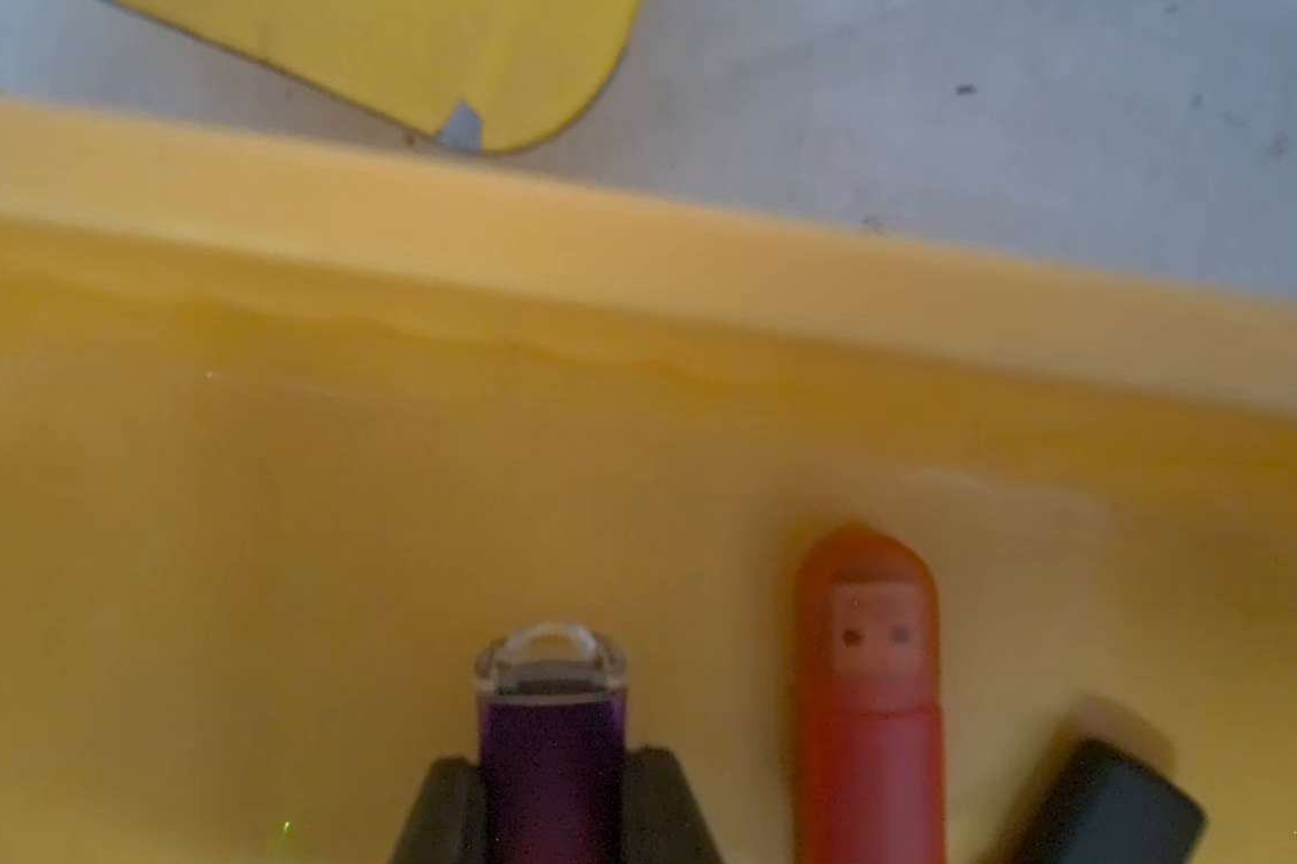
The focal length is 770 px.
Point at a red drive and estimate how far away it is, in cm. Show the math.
Location: (866, 595)
Edge pixels: (798, 795), (943, 790)
Size in pixels = √((943 - 798)² + (795 - 790)²) = 145 px
Actual size ≈ 1.7 cm
Depth = focal length · actual size / size in pixels = 770 · 1.7 / 145 = 9.0 cm
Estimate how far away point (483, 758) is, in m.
0.09
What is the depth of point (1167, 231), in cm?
10.6
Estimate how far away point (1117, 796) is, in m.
0.10
